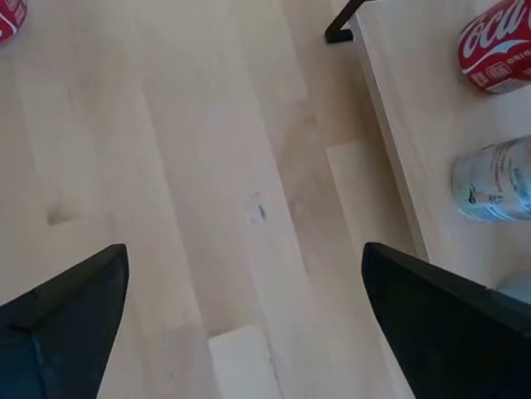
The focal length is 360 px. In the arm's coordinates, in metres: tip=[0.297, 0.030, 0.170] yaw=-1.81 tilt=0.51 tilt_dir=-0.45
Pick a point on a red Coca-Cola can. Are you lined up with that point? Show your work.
Red Coca-Cola can: pixel (513, 39)
Going straight down, the gripper lands at: (199, 255)
Gap right in the image ≈ 0.208 m
Gap up in the image ≈ 0.150 m
Image right, in the arm's axes = (cos(yaw), sin(yaw)) = (cos(-1.81), sin(-1.81)) = (-0.237, -0.972)
Image up, in the arm's axes = (-sin(yaw), cos(yaw)) = (0.972, -0.237)
Move = gap right × image right + gap up × image up = 0.208 × (-0.237, -0.972) + 0.150 × (0.972, -0.237) = (0.097, -0.238) m
Target = tip + move = (0.297, 0.030) + (0.097, -0.238) = (0.394, -0.208) m
Distance to move = √(0.097² + (-0.238)²) = 0.257 m
Lined up (within 0.02 m)? 0.257 ≥ 0.02, so no
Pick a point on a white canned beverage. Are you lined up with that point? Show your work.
White canned beverage: pixel (508, 178)
Going straight down, the gripper lands at: (199, 255)
Gap right in the image ≈ 0.195 m
Gap up in the image ≈ 0.052 m
Image right, in the arm's axes = (cos(yaw), sin(yaw)) = (cos(-1.81), sin(-1.81)) = (-0.237, -0.972)
Image up, in the arm's axes = (-sin(yaw), cos(yaw)) = (0.972, -0.237)
Move = gap right × image right + gap up × image up = 0.195 × (-0.237, -0.972) + 0.052 × (0.972, -0.237) = (0.004, -0.202) m
Target = tip + move = (0.297, 0.030) + (0.004, -0.202) = (0.301, -0.172) m
Distance to move = √(0.004² + (-0.202)²) = 0.202 m
Lined up (within 0.02 m)? 0.202 ≥ 0.02, so no
